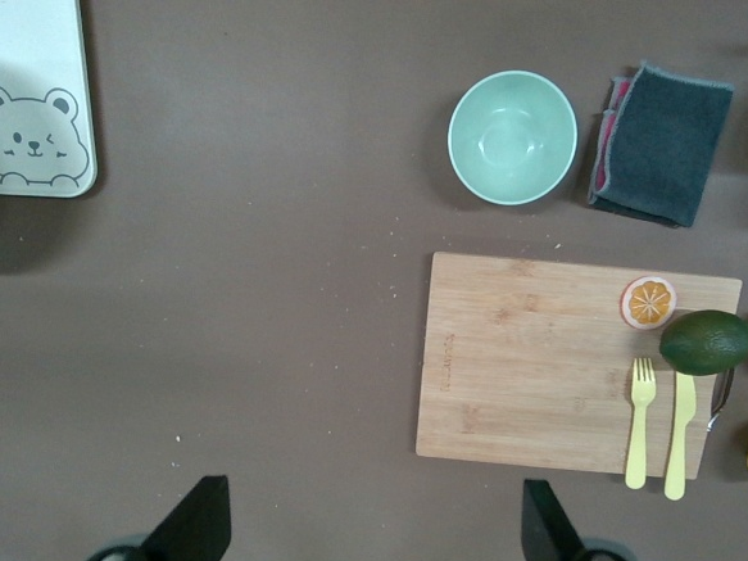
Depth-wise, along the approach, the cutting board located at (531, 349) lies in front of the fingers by 377 mm.
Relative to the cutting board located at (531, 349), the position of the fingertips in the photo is lower.
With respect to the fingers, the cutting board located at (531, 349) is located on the right.
